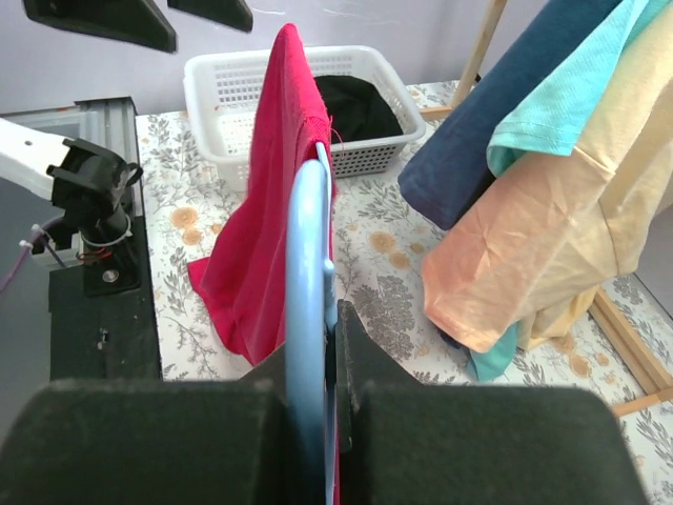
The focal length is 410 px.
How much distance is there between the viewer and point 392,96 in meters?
0.70

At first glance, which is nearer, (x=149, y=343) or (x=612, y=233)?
(x=612, y=233)

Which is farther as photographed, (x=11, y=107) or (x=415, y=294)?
(x=11, y=107)

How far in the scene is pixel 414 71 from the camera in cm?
91.3

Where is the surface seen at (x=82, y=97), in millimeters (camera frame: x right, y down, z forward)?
(-457, -287, 733)

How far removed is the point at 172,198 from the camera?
0.65 m

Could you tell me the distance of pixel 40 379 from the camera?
47.7cm

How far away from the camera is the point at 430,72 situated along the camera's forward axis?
92.6cm

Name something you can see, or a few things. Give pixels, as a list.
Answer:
- light blue hanger [308, 263]

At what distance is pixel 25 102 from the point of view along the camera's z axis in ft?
2.33

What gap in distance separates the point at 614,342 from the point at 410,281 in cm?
29.5

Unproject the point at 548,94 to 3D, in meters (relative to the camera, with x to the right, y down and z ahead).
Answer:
(0.126, -0.097, 0.244)

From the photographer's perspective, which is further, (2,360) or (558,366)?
(558,366)

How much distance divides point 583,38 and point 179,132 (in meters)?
0.65

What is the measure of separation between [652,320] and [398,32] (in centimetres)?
68.2

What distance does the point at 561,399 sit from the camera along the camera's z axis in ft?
0.11

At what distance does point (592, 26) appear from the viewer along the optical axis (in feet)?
0.84

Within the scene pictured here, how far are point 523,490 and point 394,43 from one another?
0.94 meters
